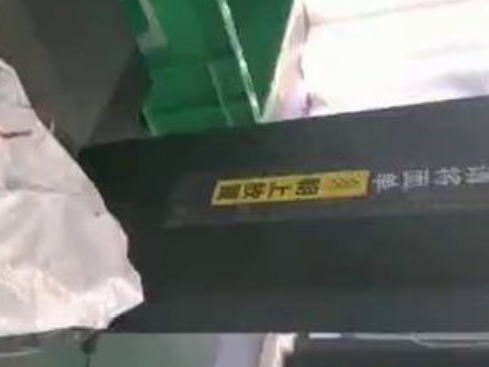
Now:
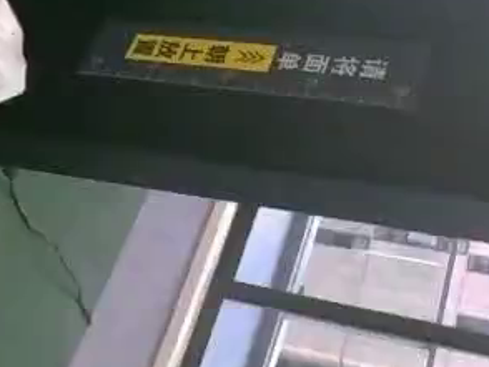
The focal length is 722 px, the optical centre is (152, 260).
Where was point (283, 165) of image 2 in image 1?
[410, 281]
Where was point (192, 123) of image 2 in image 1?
[298, 255]
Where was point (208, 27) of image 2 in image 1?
[290, 165]
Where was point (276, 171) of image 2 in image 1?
[405, 289]
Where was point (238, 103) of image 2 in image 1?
[343, 229]
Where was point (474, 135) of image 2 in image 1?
out of view
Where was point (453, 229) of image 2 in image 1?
out of view
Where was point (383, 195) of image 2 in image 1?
out of view
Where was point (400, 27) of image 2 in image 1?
out of view
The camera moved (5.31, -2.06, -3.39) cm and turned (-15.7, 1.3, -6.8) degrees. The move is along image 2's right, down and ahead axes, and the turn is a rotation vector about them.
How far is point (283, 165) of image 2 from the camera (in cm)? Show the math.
Same point in image 1: (410, 281)
Lens distortion: small
Corrected for the turn = (410, 281) rotated by (15.7, -1.3, 6.8) degrees = (405, 111)
Shift in x = 405 - 283 = 122 px
Pixels from centre = 405 - 152 = 253 px
Depth = (focal length * move right - pixels from centre * move ahead) / shift = (722 * 5.31 - 253 * (-3.39)) / 122 = (3833.82 - (-857.67)) / 122 = 4691.49 / 122 = 38.5 cm
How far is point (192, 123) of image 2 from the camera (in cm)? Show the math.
Same point in image 1: (298, 255)
Lens distortion: small
Corrected for the turn = (298, 255) rotated by (15.7, -1.3, 6.8) degrees = (298, 70)
Shift in x = 298 - 192 = 106 px
Pixels from centre = 298 - 152 = 146 px
Depth = (focal length * move right - pixels from centre * move ahead) / shift = (722 * 5.31 - 146 * (-3.39)) / 106 = (3833.82 - (-494.94)) / 106 = 4328.76 / 106 = 40.8 cm
